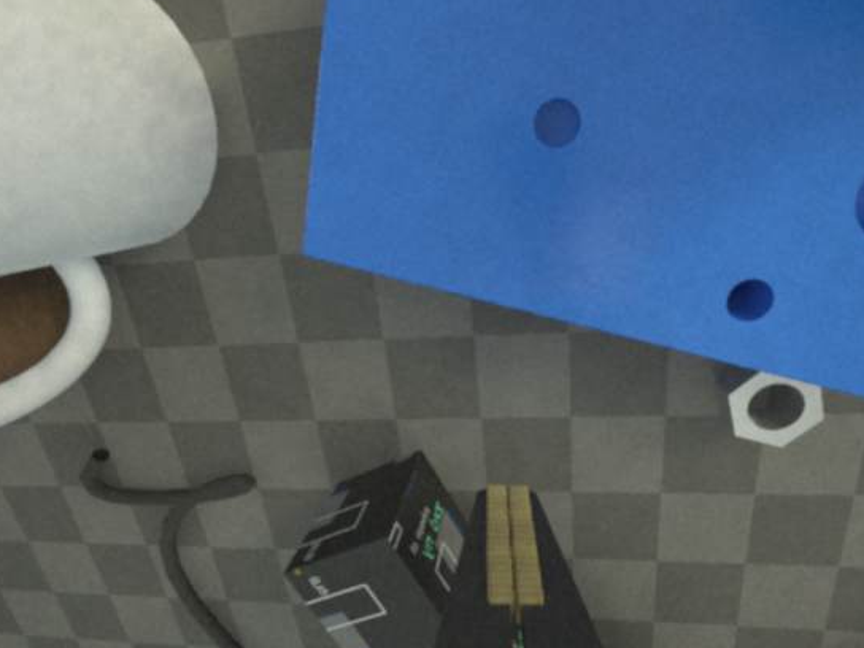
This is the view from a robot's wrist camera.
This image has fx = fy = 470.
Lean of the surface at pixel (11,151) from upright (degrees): 0
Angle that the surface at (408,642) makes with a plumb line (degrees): 90
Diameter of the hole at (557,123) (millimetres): 10
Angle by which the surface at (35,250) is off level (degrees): 90
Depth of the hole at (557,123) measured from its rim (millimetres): 6
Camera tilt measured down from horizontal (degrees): 67
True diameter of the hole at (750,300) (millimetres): 11
